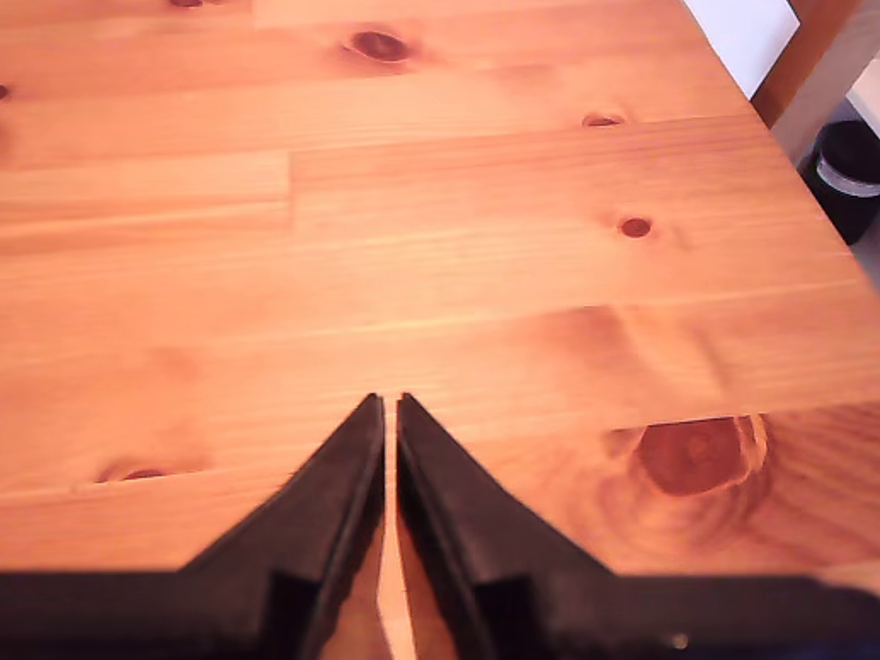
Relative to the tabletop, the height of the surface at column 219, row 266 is 0 in.
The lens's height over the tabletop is 8 in.
